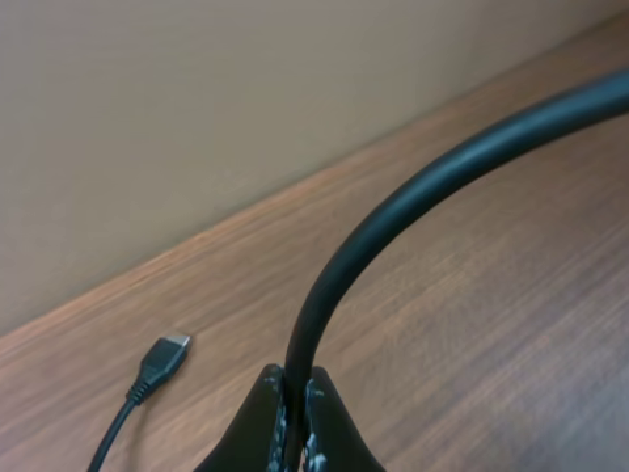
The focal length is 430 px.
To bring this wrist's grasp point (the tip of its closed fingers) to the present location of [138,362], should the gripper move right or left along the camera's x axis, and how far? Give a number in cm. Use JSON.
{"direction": "left", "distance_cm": 11.0}

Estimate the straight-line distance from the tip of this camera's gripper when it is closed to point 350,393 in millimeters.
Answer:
158

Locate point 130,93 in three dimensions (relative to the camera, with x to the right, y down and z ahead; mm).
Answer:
(-122, -94, 277)

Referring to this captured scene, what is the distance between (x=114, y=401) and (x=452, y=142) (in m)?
0.363

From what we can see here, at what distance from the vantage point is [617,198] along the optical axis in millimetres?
338

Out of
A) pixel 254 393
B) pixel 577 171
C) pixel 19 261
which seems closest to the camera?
pixel 254 393

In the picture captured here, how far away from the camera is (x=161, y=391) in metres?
0.253

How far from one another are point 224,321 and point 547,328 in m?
0.203

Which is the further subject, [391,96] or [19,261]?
[391,96]

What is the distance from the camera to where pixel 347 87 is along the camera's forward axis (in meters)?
0.388

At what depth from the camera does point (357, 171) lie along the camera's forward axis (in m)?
0.403

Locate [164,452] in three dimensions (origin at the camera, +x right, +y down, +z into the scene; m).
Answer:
(-0.082, 0.118, 0.226)

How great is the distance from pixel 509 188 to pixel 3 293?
39.7 centimetres

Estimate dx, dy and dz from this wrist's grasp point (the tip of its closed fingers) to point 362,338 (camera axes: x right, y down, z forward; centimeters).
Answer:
(3.4, 3.0, 17.2)

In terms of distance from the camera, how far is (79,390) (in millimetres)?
260

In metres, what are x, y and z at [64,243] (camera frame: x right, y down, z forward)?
(-0.181, 0.005, 0.299)

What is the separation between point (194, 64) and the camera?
0.963ft

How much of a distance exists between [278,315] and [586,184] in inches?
10.75

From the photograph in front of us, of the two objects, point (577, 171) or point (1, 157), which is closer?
point (1, 157)

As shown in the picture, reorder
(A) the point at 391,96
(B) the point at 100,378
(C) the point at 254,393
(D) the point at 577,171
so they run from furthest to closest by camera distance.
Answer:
(A) the point at 391,96
(D) the point at 577,171
(B) the point at 100,378
(C) the point at 254,393

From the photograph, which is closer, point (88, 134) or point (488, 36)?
point (88, 134)

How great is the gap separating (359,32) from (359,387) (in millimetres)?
289

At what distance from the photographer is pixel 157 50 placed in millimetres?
274

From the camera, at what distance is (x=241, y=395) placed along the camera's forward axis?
0.810 feet

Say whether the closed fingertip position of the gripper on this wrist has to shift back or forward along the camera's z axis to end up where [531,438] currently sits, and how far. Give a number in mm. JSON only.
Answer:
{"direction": "forward", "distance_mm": 119}

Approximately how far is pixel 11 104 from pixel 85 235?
0.335ft

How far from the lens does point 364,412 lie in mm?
232
